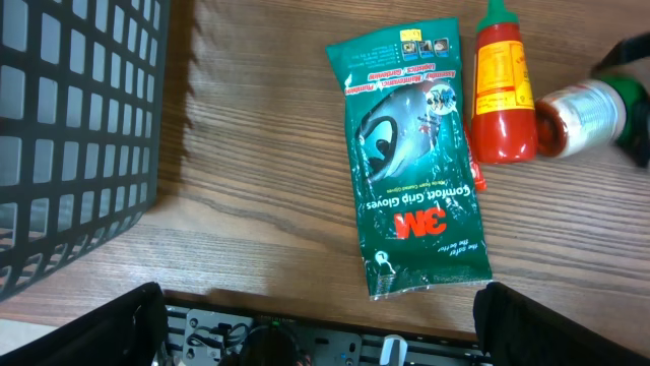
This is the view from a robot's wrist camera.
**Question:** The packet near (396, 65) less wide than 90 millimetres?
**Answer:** No.

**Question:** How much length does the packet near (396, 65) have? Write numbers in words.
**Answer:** Two hundred eighty-two millimetres.

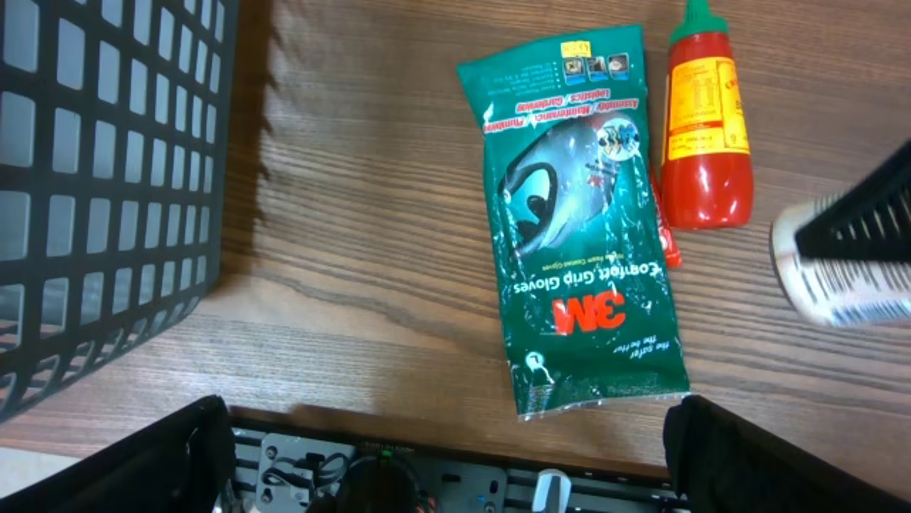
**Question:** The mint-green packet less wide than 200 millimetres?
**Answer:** Yes.

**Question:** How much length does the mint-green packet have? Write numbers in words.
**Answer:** Two hundred eighty-two millimetres.

